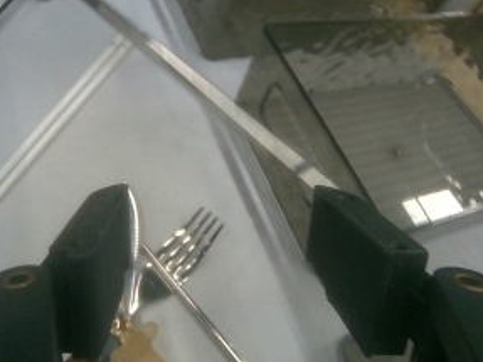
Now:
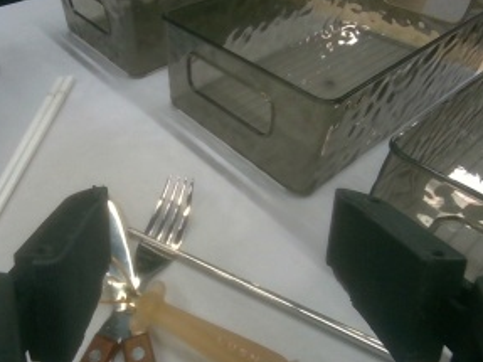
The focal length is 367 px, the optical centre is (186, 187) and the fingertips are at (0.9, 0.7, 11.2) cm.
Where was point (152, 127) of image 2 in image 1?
[202, 128]
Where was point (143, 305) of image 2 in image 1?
[131, 343]
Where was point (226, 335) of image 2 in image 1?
out of view
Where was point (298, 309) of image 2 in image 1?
out of view
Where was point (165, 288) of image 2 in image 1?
[157, 332]
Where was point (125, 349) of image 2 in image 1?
out of view
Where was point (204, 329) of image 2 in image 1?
out of view
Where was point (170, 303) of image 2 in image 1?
[155, 349]
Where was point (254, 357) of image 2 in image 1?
out of view
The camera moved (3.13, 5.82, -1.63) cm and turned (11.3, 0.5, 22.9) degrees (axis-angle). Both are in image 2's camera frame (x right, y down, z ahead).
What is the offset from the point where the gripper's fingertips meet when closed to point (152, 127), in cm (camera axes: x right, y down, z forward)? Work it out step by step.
Match in image 1: (202, 128)
Lens distortion: small
With the camera's turn undone = (202, 128) rotated by (-11.3, -0.5, -22.9) degrees = (189, 198)
Disparity in y = 198 - 127 = 71 px
Pixels from centre = 198 - 187 = 11 px
Depth = (focal length * move down - pixels from centre * move ahead) / disparity = (367 * 5.82 - 11 * (-1.63)) / 71 = (2135.94 - (-17.93)) / 71 = 2153.87 / 71 = 30.3 cm
Right of the camera = (x - centre x) * depth / focal length = (152 - 186) * 30.3 / 367 = -2.8 cm
Down from the camera = (y - centre y) * depth / focal length = (127 - 187) * 30.3 / 367 = -5.0 cm
From the fingertips = (right, down, depth) - fingertips = (-2.8, -5.0, 30.3) - (0.9, 0.7, 11.2) = (-3.7, -5.7, 19.1) cm
Would the fingertips close on that exact spot? no
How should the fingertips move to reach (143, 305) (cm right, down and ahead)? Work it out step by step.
Match in image 1: (131, 343)
Lens distortion: small
With the camera's turn undone = (131, 343) rotated by (-11.3, -0.5, -22.9) degrees = (209, 447)
Disparity in y = 447 - 305 = 142 px
Pixels from centre = 447 - 187 = 260 px
Depth = (focal length * move down - pixels from centre * move ahead) / disparity = (367 * 5.82 - 260 * (-1.63)) / 142 = (2135.94 - (-423.8)) / 142 = 2559.74 / 142 = 18.0 cm
Right of the camera = (x - centre x) * depth / focal length = (143 - 186) * 18.0 / 367 = -2.1 cm
Down from the camera = (y - centre y) * depth / focal length = (305 - 187) * 18.0 / 367 = 5.8 cm
From the fingertips = (right, down, depth) - fingertips = (-2.1, 5.8, 18.0) - (0.9, 0.7, 11.2) = (-3.0, 5.1, 6.8) cm
Would the fingertips close on that exact spot? no
